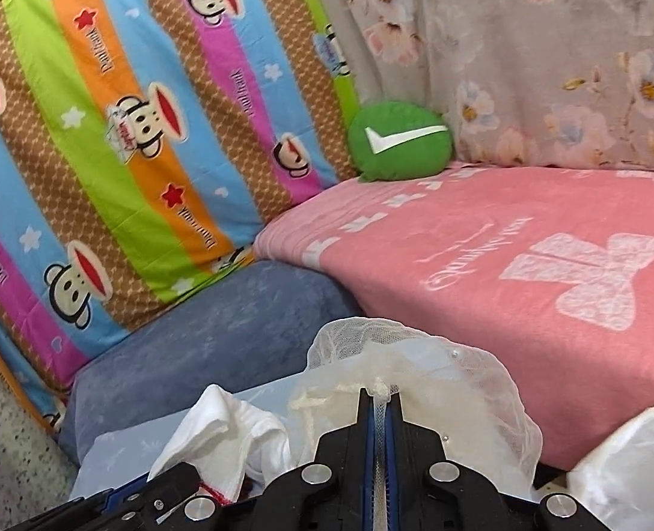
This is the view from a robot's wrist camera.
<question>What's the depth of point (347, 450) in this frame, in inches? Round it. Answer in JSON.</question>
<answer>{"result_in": 3}</answer>
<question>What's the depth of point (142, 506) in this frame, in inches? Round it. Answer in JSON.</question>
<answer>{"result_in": 5}</answer>
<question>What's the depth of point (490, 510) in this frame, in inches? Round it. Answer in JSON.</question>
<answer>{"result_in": 2}</answer>
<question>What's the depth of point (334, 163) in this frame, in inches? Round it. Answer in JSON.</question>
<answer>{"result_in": 49}</answer>
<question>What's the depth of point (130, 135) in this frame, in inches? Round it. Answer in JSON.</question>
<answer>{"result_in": 33}</answer>
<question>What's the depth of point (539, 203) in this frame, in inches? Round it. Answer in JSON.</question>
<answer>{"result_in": 27}</answer>
